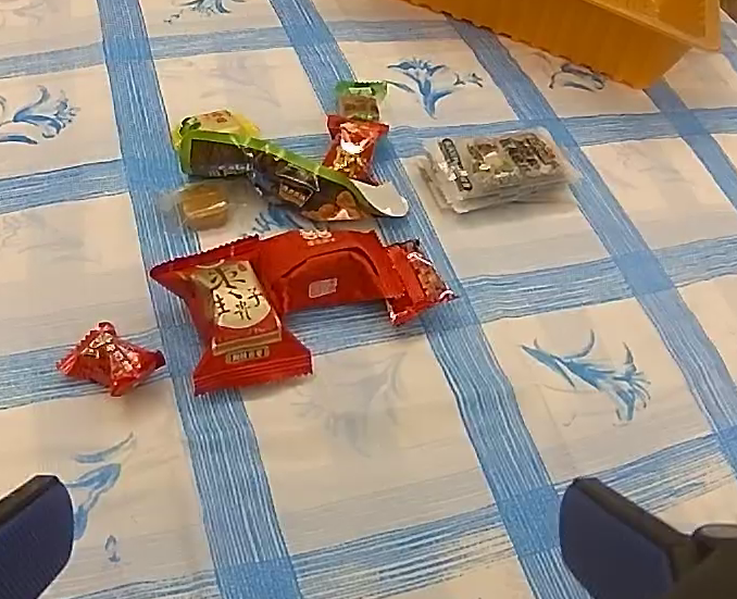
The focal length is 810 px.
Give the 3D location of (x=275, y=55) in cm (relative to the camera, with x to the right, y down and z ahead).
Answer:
(-5.7, -15.1, 48.4)

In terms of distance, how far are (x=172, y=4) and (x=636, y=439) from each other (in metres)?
0.393

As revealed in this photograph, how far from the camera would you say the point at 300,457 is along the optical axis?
0.320m

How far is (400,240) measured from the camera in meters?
0.387

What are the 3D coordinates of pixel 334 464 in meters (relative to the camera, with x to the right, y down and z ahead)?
(-0.013, 0.066, 0.320)

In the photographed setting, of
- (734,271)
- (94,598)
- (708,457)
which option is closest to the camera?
(94,598)

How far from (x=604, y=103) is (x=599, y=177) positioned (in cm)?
8.1

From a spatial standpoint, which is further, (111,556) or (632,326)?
(632,326)

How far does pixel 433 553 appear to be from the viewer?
303mm

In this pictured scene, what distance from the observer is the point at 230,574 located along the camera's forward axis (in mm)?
284

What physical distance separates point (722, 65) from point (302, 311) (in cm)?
42.6

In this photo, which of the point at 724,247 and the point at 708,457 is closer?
the point at 708,457

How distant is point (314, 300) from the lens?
0.361m

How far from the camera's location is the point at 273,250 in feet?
1.176

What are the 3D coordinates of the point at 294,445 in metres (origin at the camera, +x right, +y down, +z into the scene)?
(-0.030, 0.059, 0.323)

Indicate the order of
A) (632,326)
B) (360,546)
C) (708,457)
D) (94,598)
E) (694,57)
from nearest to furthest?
(94,598)
(360,546)
(708,457)
(632,326)
(694,57)

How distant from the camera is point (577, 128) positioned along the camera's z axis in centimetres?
49.0

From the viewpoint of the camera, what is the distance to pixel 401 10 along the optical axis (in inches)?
21.37

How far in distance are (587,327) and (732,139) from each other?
0.769 ft

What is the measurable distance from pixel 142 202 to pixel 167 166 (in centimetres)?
2.8

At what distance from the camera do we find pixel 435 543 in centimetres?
30.7

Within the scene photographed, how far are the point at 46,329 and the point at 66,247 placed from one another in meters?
0.049

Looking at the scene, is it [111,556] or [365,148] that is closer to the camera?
[111,556]
